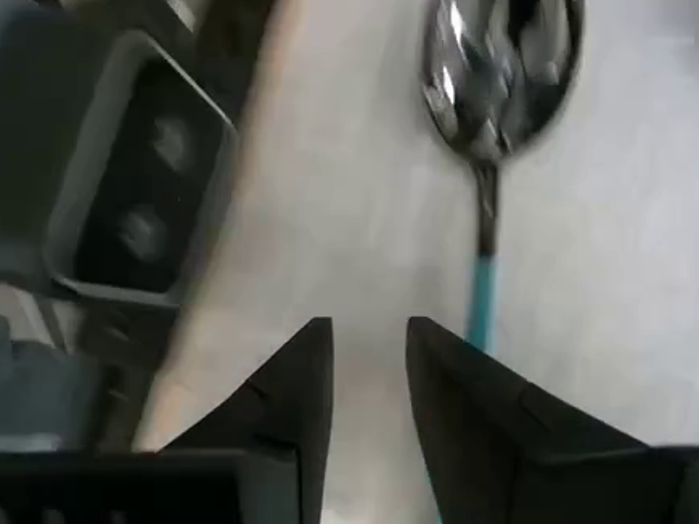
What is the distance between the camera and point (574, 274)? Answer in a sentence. From the lens, point (574, 274) is about 4.3 in away.
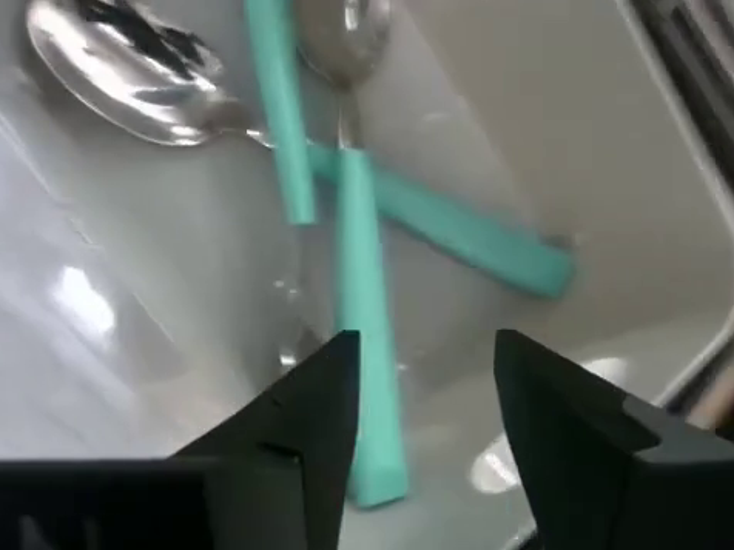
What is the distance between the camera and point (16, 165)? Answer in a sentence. From the lens, point (16, 165) is about 6.7 in away.
